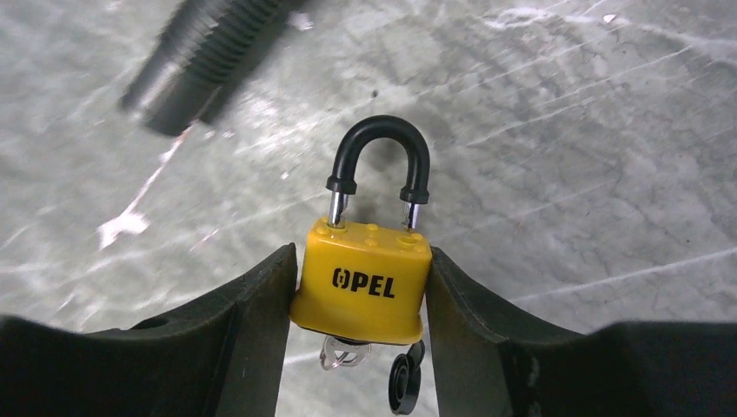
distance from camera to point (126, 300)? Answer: 20.2 cm.
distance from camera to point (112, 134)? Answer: 16.6 cm.
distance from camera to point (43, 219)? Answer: 19.0 cm.
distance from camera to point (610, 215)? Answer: 14.6 cm.
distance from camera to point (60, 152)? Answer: 17.4 cm.
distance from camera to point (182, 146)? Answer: 16.3 cm.
